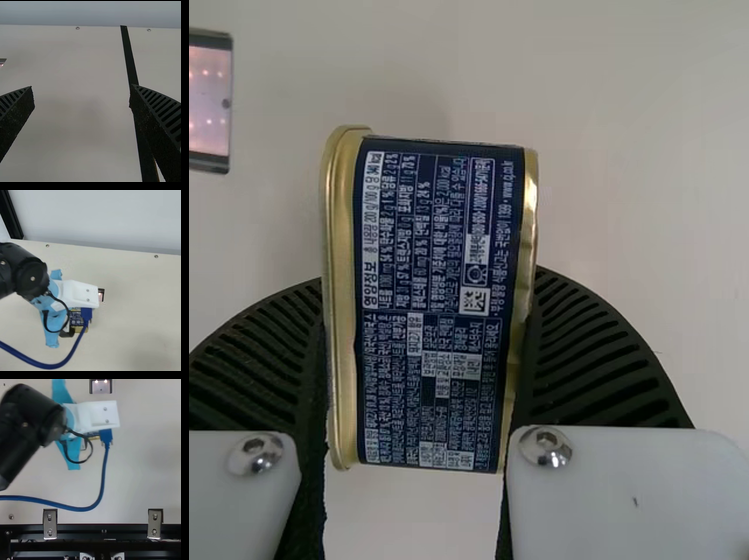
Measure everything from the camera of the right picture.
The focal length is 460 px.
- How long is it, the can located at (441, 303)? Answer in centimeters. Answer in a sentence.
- The physical length of the can located at (441, 303) comes to roughly 8 centimeters.
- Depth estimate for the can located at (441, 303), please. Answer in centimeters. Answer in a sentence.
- The camera is separated from the can located at (441, 303) by 10 centimeters.
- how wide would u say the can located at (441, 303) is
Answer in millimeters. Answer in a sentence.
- To grasp the can located at (441, 303), the gripper must open about 47 millimeters.
